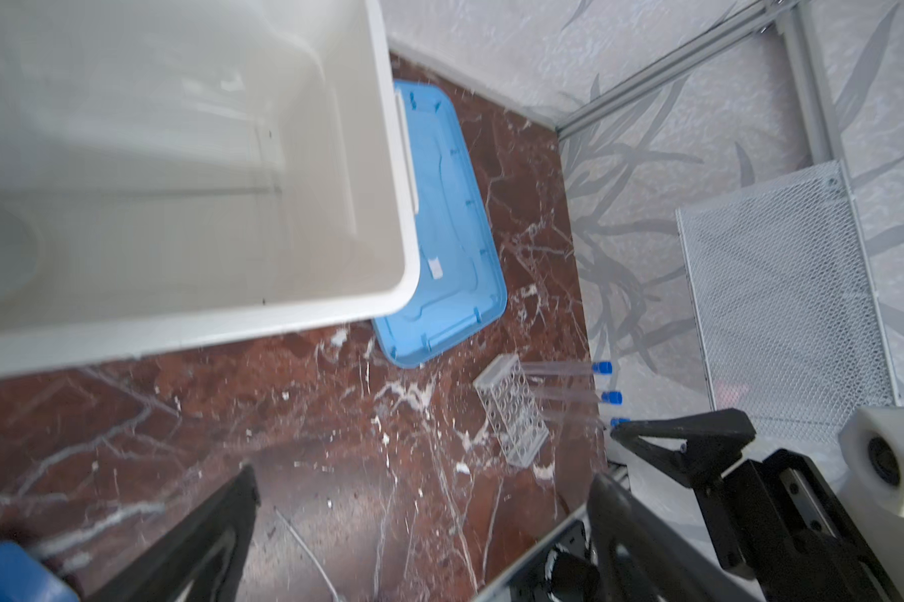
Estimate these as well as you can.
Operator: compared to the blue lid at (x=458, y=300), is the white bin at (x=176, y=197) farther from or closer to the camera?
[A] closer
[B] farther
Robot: [A] closer
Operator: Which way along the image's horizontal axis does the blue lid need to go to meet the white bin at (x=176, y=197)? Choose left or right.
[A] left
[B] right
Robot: [A] left
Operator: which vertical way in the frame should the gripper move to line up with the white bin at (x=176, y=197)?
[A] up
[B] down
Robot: [A] up
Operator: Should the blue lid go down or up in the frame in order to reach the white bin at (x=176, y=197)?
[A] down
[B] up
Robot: [B] up
